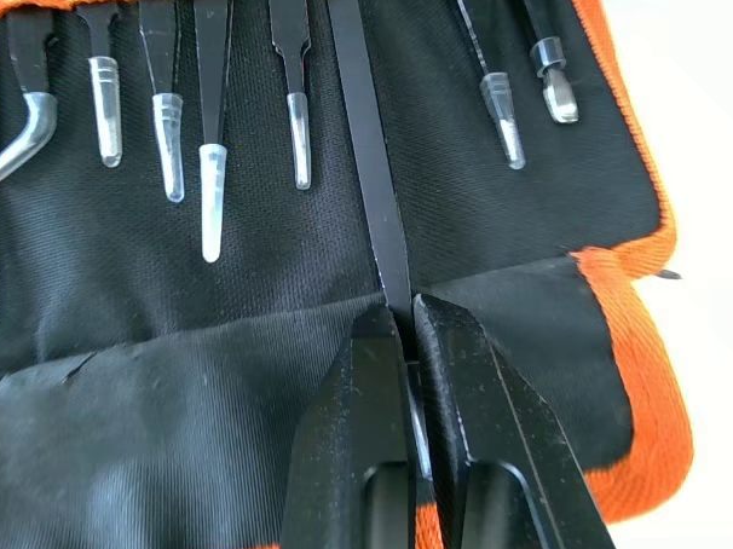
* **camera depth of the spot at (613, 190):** 12 cm
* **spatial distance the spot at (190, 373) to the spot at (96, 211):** 4 cm
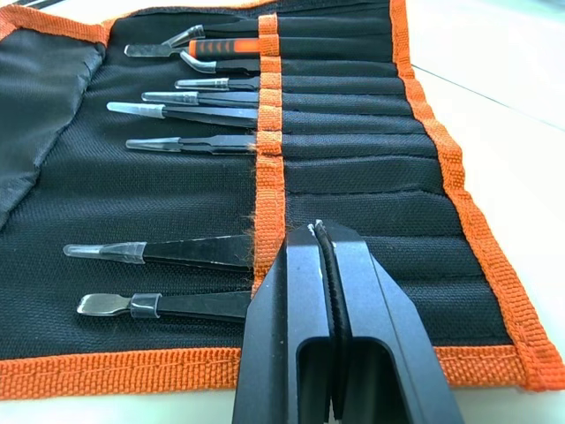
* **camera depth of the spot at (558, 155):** 15 cm
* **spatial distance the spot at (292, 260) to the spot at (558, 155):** 15 cm
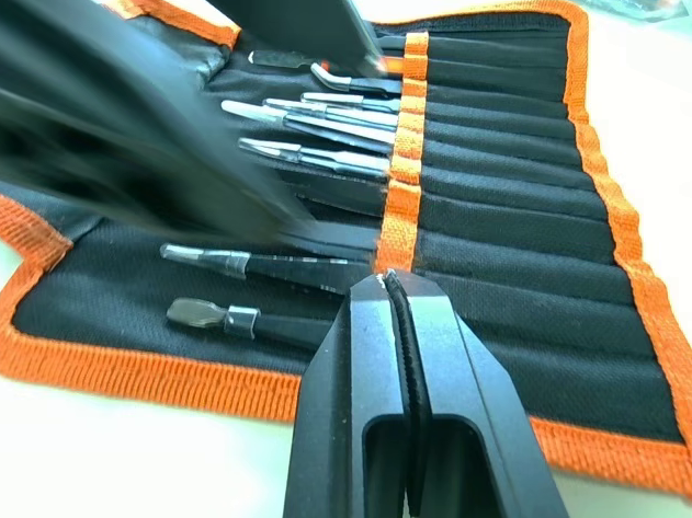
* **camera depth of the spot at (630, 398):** 10 cm
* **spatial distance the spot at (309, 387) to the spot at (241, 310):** 5 cm
